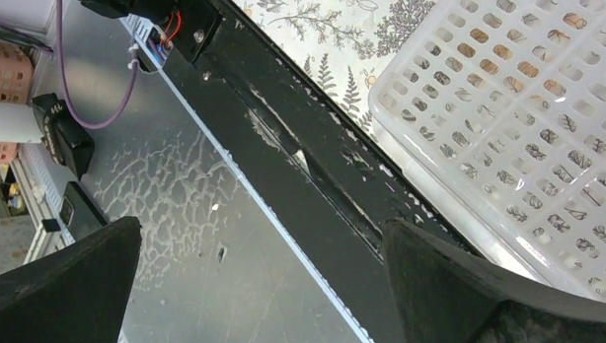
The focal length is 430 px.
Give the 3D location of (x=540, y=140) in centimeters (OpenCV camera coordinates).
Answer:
(11.9, -1.6, 22.6)

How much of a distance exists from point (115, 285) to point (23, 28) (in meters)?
0.818

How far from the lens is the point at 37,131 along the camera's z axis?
29.13 inches

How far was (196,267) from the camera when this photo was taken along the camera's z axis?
1.704ft

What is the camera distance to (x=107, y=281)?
0.370 ft

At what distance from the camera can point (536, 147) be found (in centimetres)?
22.7

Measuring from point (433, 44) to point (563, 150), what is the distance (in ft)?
0.290

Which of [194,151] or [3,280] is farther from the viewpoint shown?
[194,151]

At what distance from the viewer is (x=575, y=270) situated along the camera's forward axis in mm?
217

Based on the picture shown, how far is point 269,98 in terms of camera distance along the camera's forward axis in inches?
17.82

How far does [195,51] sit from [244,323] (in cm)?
32.5

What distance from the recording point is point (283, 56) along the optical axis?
0.446 meters

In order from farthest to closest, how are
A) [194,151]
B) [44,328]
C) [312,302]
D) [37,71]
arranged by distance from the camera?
[37,71] → [194,151] → [312,302] → [44,328]

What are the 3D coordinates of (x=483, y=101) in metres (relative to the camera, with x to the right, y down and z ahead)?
(0.097, -0.038, 0.241)

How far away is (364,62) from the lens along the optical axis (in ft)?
1.282

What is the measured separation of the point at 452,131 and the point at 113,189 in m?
0.534

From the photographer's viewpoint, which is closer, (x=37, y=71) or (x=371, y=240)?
(x=371, y=240)

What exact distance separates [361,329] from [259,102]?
9.88 inches

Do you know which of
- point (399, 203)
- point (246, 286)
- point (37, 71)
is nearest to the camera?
point (399, 203)

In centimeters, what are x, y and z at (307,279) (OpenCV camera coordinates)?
(0.3, 10.7, 42.5)

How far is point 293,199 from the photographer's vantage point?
0.433 metres

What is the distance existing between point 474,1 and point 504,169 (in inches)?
3.67
